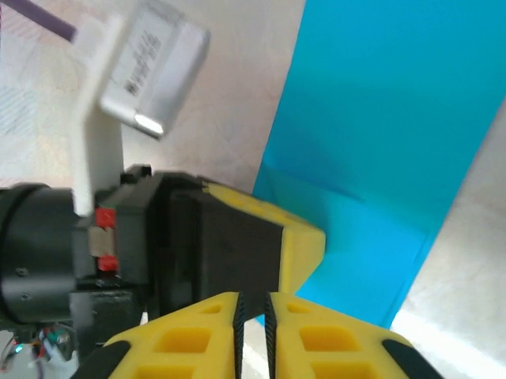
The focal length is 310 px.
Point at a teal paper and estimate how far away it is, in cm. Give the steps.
Position in the image: (392, 96)
Edge pixels: (276, 116), (466, 170)
Size in pixels = √((466 - 276)² + (170 - 116)²) = 198 px
True size ≈ 9.3 cm
Distance from the camera = focal length × true size / size in pixels = 310 × 9.3 / 198 = 14.6 cm
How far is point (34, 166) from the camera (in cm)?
41.5
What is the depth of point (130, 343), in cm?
6.2
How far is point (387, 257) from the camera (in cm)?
14.0
